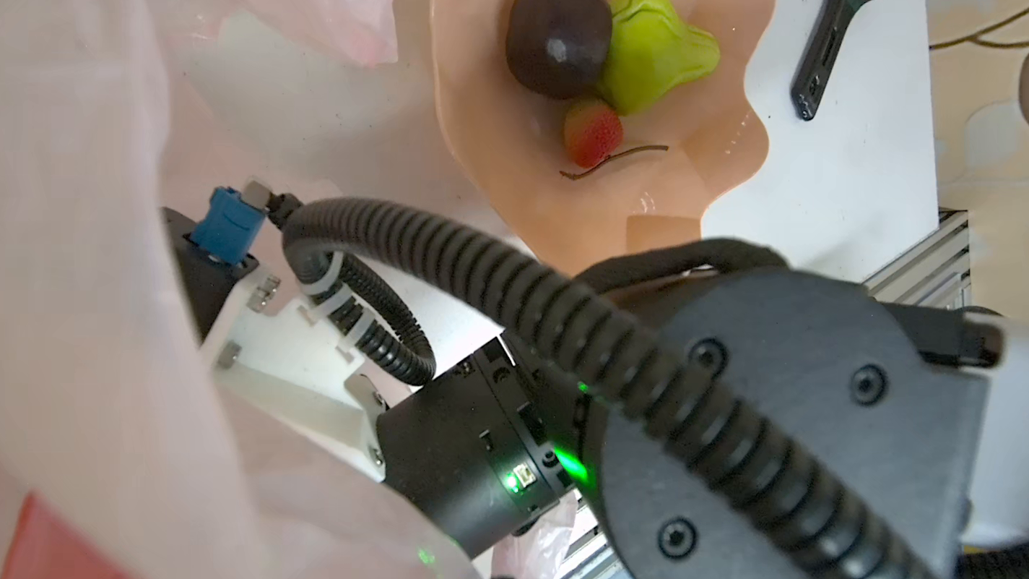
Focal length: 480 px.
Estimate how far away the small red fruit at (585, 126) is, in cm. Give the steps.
Physical size ≈ 3.9 cm
Edge pixels: (569, 108), (609, 154)
Size in pixels = sqrt((609 - 569)^2 + (154 - 108)^2) = 61 px
Depth = focal length * physical size / size in pixels = 480 * 3.9 / 61 = 30.7 cm
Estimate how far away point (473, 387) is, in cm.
14.4
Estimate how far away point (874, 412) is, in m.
0.075
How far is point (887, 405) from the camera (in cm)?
7.5
